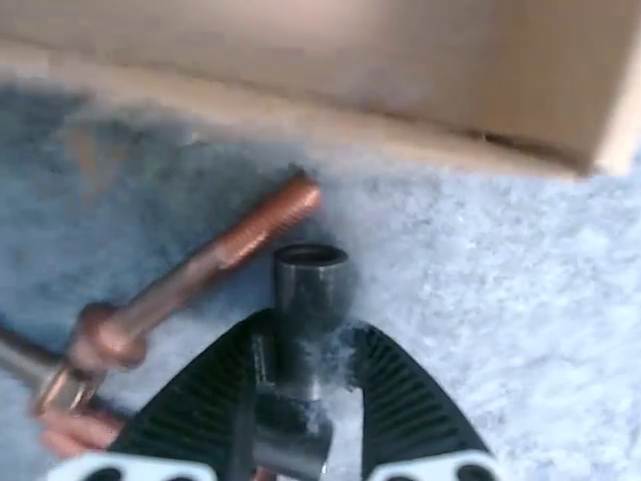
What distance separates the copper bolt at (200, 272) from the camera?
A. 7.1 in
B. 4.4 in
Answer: B
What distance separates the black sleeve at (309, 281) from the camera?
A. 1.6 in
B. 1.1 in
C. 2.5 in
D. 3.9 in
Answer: D
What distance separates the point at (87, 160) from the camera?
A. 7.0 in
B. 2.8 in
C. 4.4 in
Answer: C
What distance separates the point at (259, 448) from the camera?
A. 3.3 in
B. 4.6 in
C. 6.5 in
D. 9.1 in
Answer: B
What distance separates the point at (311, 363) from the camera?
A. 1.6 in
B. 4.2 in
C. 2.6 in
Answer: B
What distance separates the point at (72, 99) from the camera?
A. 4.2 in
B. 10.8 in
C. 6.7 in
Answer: A
